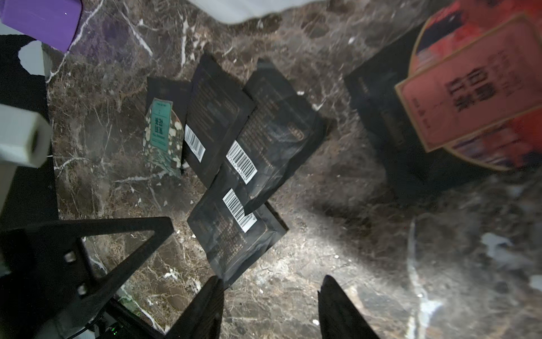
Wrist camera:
the barcode label at [245, 220] horizontal side vs hand - Left
